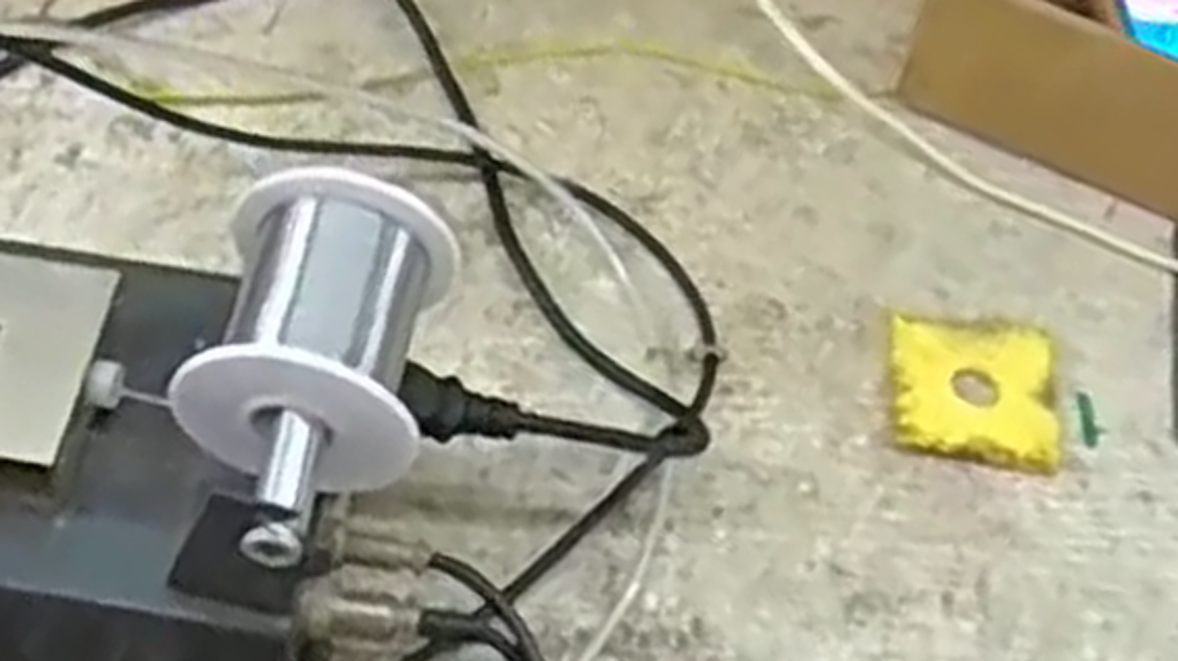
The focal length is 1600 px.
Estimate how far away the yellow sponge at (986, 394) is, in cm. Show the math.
Edge pixels: (890, 393), (1054, 393)
Real size ~ 5.7 cm
Size in pixels = 1054 - 890 = 164 px
Depth = focal length * real size / size in pixels = 1600 * 5.7 / 164 = 55.6 cm
